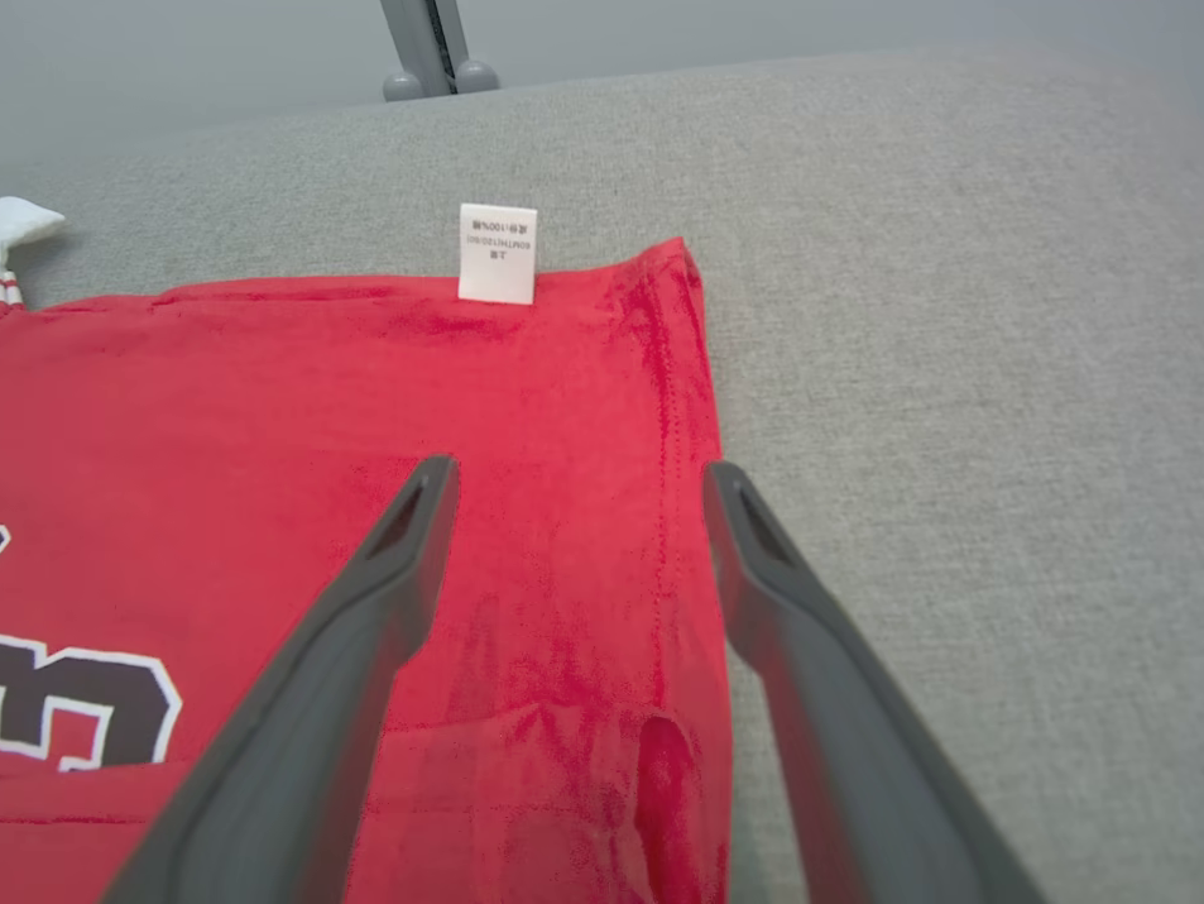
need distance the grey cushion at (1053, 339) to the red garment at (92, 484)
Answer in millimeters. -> It comes to 308 mm.
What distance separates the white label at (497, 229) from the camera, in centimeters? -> It's 19.9 cm away.
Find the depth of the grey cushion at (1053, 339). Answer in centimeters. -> Its depth is about 19.4 cm.
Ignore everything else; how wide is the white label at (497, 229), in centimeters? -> It measures about 2.5 cm.
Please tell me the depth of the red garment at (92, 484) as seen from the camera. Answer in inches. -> Roughly 7.5 in from the viewpoint.
